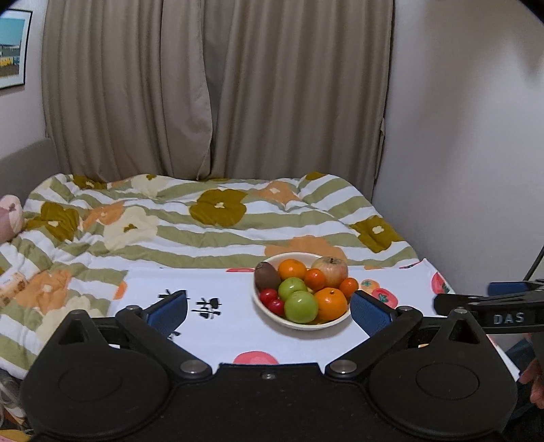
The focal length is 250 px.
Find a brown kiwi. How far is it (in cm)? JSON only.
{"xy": [267, 278], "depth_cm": 44.7}
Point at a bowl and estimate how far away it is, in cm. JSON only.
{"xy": [299, 255], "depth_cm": 53.8}
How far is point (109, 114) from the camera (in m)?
1.163
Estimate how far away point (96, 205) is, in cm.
107.8
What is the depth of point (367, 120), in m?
1.340
